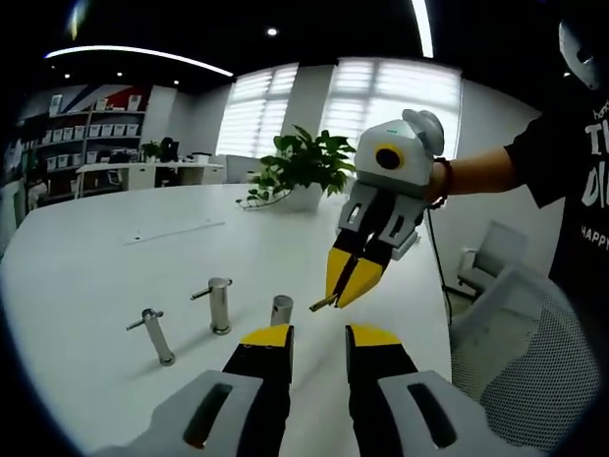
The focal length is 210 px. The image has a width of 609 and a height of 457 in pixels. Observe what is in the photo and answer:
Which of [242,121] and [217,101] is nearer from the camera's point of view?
[242,121]

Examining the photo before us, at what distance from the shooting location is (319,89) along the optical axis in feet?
8.430

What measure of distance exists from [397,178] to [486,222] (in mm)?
2462

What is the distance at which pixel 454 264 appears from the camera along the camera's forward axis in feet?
6.394

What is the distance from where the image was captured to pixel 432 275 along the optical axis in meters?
0.466

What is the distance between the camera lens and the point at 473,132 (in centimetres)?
162.9

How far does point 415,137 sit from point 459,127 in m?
2.583

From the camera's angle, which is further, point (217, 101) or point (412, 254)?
point (217, 101)

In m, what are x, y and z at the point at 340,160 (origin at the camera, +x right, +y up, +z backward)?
(0.142, 0.273, -0.797)

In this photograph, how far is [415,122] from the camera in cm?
15.7

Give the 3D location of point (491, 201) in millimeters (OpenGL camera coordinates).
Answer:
(2077, 320, -1605)

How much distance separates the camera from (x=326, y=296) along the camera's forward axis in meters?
0.169

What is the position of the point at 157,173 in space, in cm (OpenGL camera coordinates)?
(-276.3, 104.2, -308.8)

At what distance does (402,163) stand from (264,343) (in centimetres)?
16.8

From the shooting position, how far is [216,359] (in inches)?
6.51

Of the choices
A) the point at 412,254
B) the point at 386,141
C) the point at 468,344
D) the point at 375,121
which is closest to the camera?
the point at 386,141

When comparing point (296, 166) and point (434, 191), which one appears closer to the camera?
point (434, 191)

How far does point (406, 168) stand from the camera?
162 millimetres

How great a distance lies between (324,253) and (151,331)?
408mm

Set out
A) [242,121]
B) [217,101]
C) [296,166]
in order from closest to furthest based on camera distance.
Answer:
[296,166] < [242,121] < [217,101]

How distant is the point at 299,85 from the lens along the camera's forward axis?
2.757m

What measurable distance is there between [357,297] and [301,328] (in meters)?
0.113

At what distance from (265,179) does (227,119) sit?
13.527ft
